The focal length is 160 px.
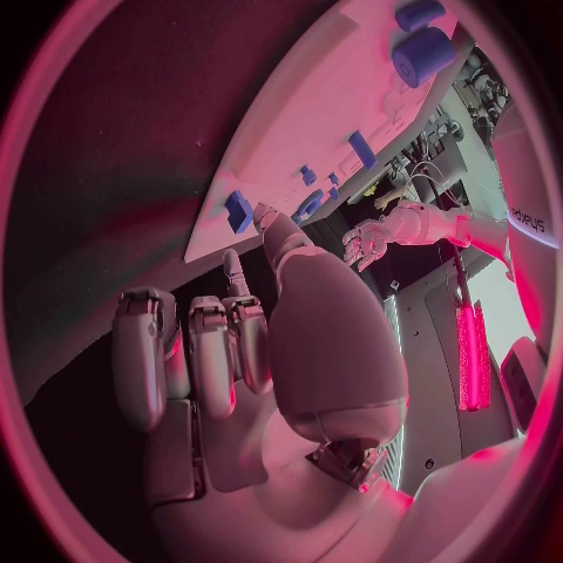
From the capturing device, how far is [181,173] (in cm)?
8.2

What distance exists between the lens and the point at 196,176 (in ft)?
0.31

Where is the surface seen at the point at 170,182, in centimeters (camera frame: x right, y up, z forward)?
(-6.9, 5.2, 8.1)

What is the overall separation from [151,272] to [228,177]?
4.51 inches

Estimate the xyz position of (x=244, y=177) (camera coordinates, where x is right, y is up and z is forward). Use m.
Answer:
(-0.023, 0.058, 0.100)

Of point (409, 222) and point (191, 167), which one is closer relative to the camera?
point (191, 167)

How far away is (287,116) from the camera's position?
7.5cm

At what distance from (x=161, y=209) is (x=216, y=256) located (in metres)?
0.15

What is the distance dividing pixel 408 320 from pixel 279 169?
9.349ft

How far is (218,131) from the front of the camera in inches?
3.05

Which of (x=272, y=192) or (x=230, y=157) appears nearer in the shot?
(x=230, y=157)

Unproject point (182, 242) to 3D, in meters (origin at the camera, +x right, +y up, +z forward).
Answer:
(-0.097, 0.033, 0.143)

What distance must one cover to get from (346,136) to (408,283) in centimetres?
353.8

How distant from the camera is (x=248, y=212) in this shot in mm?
125

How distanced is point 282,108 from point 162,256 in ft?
0.48

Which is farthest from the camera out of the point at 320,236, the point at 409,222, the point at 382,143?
the point at 320,236

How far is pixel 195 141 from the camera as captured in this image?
7.2cm

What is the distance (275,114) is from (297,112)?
0.01 meters

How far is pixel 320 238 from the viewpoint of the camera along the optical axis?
150.1 centimetres

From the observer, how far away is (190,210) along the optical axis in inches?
4.62

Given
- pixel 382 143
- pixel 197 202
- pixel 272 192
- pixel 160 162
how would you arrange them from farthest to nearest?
pixel 382 143
pixel 272 192
pixel 197 202
pixel 160 162

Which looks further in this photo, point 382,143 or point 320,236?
point 320,236

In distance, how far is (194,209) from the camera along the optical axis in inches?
4.71
